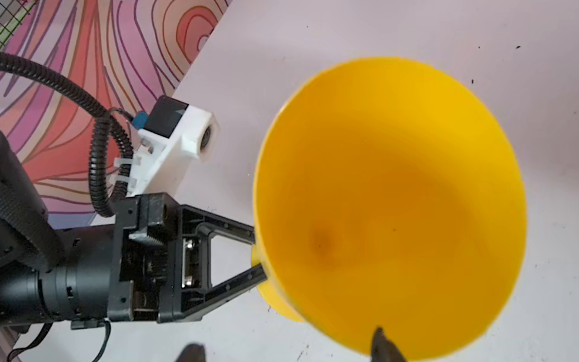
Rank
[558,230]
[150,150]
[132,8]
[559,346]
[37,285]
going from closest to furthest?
[37,285]
[150,150]
[559,346]
[558,230]
[132,8]

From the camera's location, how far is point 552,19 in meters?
0.437

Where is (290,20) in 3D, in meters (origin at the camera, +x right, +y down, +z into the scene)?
(-0.001, -0.238, 0.602)

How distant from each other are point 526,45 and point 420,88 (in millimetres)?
391

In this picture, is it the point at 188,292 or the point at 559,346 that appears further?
the point at 559,346

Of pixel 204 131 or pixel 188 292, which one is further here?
pixel 204 131

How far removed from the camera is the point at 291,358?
414 mm

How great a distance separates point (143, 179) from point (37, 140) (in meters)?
0.402

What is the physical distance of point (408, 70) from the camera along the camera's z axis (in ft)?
0.429

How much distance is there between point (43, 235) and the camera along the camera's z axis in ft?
0.766

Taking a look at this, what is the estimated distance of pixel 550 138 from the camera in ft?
1.291

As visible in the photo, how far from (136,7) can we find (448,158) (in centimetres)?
61.0

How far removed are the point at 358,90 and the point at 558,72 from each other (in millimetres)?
389

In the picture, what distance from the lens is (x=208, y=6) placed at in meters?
0.713

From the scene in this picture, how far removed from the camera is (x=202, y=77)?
633 millimetres

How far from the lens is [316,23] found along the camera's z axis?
57.7cm

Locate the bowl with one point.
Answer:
(385, 209)

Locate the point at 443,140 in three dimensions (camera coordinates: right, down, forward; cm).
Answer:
(5.6, -1.4, 14.4)
